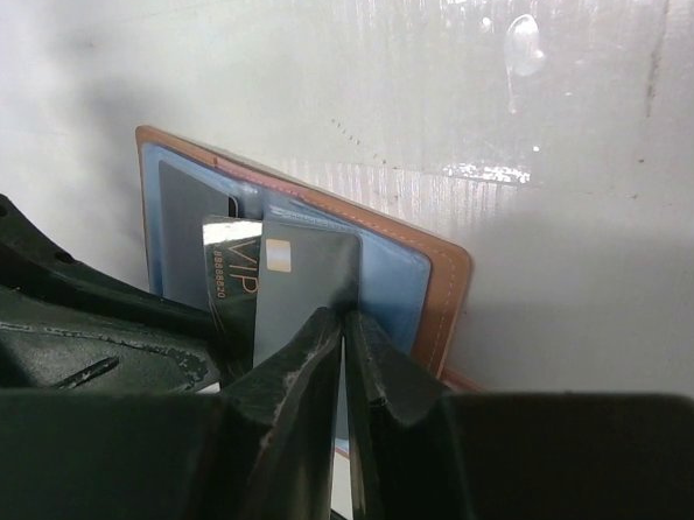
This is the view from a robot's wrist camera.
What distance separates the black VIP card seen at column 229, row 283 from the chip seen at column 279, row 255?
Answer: 2.7 centimeters
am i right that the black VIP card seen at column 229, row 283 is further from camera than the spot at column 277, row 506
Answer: Yes
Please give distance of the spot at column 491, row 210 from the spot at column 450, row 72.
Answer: 3.4 centimeters
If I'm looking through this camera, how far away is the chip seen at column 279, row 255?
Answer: 15.5 centimeters
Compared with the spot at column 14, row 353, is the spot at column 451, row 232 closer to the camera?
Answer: Yes
